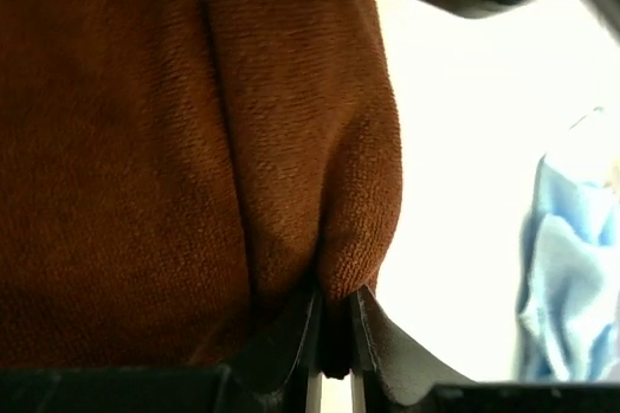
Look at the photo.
Were the photo reflected across its vertical midline, where would the light blue towel at (580,263) end up, left or right? Answer in JSON. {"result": "left"}
If the robot was trying to centre the light blue towel at (580,263), did its aim overshoot to the right? Answer in JSON. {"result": "no"}
From the middle of the image, which direction, right or left, should a sideways sweep go so that it meets the brown cloth at (178,136) on its way to the border? Answer in JSON. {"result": "left"}
